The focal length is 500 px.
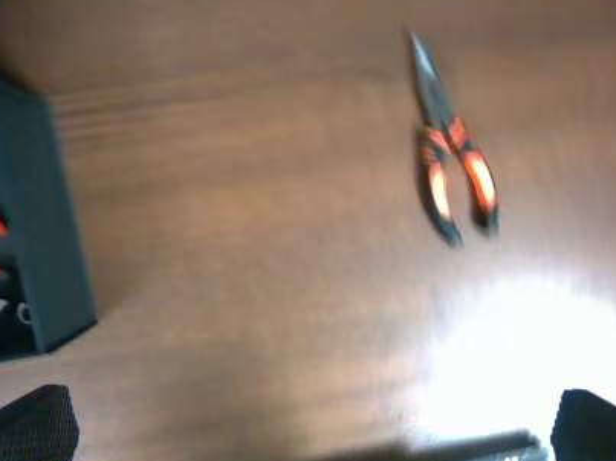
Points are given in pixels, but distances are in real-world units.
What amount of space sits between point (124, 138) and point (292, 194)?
0.469ft

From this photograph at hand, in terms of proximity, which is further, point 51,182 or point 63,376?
point 63,376

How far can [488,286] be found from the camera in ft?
1.37

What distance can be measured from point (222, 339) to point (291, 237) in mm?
103

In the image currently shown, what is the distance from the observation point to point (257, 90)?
402 mm

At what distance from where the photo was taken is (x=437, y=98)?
0.41 m

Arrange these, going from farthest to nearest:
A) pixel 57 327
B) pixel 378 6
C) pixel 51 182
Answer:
pixel 378 6, pixel 51 182, pixel 57 327

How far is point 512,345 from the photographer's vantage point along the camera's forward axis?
1.386ft

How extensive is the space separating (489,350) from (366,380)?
109mm

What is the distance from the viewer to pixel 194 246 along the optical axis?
409 mm

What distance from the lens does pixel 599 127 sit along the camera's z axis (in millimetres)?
412

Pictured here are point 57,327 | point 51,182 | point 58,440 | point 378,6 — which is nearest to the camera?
point 58,440

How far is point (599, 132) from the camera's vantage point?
41.2cm

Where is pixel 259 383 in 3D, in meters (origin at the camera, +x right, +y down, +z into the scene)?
(-0.041, 0.130, 0.418)

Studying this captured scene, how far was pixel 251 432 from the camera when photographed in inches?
16.56

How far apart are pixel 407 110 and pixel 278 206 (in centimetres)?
13.2

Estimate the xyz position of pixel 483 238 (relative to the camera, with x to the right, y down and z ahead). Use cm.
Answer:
(14.8, 0.7, 41.5)

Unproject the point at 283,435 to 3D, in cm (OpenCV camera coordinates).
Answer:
(-2.1, 17.5, 42.2)

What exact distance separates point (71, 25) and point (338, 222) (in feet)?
0.87

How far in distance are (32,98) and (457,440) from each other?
0.44 m

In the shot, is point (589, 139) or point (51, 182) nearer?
point (51, 182)

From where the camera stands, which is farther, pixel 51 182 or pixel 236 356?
pixel 236 356

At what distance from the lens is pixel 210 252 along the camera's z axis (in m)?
0.41
